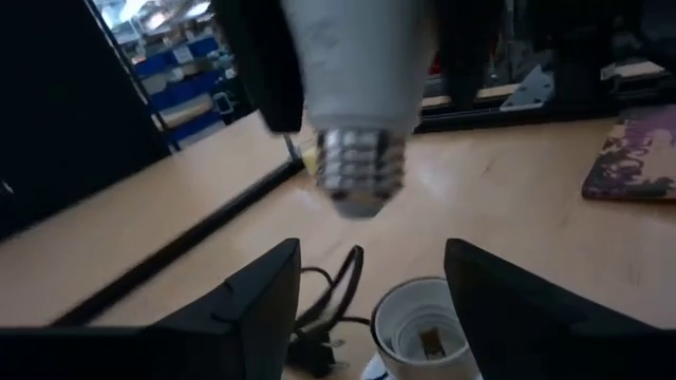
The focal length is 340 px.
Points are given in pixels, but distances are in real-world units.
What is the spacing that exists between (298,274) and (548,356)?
0.205 feet

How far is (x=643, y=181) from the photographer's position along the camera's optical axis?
0.808 feet

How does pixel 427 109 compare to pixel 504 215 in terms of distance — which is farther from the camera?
pixel 427 109

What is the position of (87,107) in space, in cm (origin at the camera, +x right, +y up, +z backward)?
(-80.1, 27.4, -107.0)

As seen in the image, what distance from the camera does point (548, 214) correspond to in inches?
10.51

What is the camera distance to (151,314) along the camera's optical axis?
0.346 m

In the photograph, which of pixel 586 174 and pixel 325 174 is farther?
pixel 586 174

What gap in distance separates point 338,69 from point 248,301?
0.058 m

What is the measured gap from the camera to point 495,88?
53.5 centimetres

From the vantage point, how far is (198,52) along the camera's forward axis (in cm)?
404.2

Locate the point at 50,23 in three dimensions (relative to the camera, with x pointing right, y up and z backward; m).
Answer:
(-0.852, 0.499, -0.995)

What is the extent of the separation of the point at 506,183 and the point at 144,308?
0.394m

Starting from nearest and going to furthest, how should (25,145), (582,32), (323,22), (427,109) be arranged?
(323,22)
(582,32)
(427,109)
(25,145)

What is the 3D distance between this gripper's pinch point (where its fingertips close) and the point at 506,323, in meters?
0.046

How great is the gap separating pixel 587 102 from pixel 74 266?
2.439 feet

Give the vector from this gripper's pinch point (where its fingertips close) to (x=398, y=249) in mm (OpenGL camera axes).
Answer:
(41, -30, -189)

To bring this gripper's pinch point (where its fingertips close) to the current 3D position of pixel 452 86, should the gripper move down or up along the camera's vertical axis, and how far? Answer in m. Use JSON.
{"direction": "up", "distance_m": 0.045}

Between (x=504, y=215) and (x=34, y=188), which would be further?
(x=34, y=188)

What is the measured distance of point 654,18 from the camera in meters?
0.322

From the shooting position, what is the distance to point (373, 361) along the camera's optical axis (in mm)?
211

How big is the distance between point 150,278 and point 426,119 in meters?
0.433

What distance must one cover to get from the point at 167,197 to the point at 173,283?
1.230 feet

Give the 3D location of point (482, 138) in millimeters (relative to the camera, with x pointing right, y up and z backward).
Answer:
(179, 69, -431)

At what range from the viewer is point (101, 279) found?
1.485 feet

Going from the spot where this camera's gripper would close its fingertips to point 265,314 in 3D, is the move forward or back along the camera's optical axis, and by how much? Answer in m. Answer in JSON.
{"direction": "back", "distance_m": 0.038}

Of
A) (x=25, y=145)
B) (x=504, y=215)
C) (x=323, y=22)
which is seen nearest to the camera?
(x=323, y=22)

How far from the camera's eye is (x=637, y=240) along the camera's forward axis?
0.216 meters
